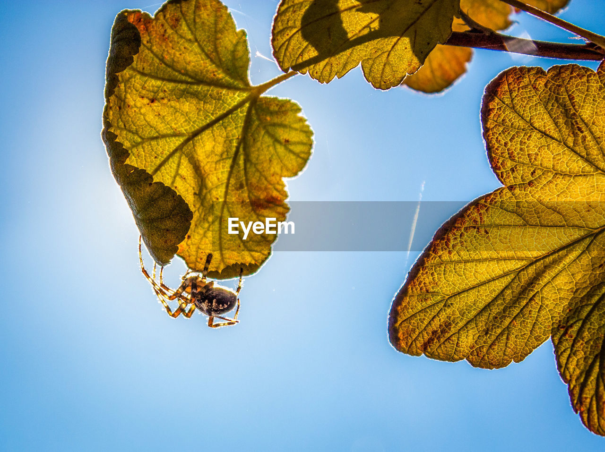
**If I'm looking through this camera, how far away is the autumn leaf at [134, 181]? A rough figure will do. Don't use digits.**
thirteen centimetres

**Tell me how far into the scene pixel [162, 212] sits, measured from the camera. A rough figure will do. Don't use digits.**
thirteen centimetres

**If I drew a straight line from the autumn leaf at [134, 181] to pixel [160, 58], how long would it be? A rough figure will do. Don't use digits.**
three centimetres

